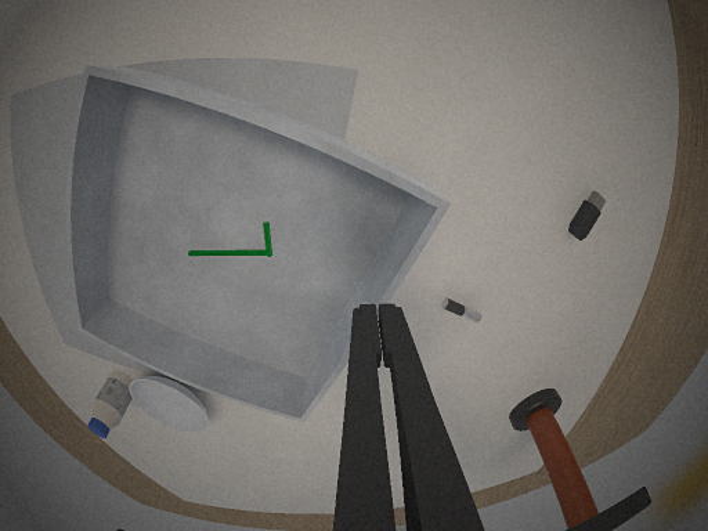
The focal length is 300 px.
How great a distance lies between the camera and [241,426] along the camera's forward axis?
36.2cm

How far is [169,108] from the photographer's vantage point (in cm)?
16.7

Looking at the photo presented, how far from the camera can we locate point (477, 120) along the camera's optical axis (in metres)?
0.188

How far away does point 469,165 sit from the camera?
0.204 meters

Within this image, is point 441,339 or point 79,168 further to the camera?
point 441,339

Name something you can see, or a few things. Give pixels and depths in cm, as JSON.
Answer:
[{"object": "bottle", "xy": [111, 404], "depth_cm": 26.4}, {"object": "bin", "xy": [221, 198], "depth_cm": 20.5}, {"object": "hex key", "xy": [241, 252], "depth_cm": 22.2}, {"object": "plug", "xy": [587, 216], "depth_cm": 21.0}, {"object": "battery", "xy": [461, 310], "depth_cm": 25.8}, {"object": "bowl", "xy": [169, 404], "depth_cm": 33.2}]

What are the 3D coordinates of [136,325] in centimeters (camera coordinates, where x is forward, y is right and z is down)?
(24.1, -21.9, 6.1)

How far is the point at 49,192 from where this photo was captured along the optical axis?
18.4 cm

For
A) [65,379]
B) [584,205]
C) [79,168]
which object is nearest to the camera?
[79,168]

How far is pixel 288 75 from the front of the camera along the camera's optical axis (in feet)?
0.552

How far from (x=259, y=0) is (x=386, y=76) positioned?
10.7cm

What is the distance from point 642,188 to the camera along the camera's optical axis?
0.690 ft

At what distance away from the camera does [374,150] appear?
0.198 m

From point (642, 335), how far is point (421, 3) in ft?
7.594

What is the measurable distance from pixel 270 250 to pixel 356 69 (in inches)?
5.75

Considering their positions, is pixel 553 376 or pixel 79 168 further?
pixel 553 376

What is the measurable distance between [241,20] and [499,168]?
220 millimetres

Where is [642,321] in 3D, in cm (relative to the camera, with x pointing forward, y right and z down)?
(123.0, 181.5, 35.2)
